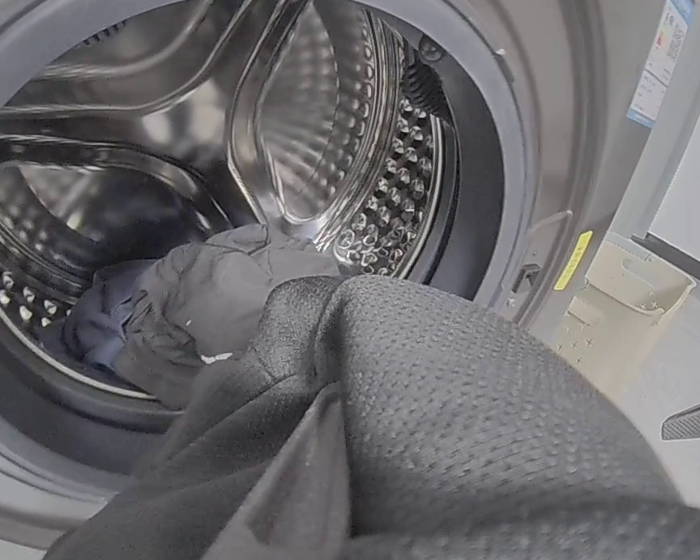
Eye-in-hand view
Of pixel (x=239, y=16) and pixel (x=648, y=205), the camera is farther from pixel (x=648, y=205).
Pixel (x=571, y=76) has a depth from the camera of 201 mm.
distance from pixel (x=168, y=74) to pixel (x=648, y=205) is roughly 2409 mm
In camera coordinates, pixel (x=505, y=108) has a depth of 185 mm.
The distance between the lens and pixel (x=65, y=218) is 404 mm.
By my estimate, pixel (x=455, y=19) is 142 mm from the camera.
The distance between the lens and pixel (x=168, y=74) is 341 mm.
The Euclidean distance from pixel (x=571, y=76) to pixel (x=455, y=19) measures 104 mm.
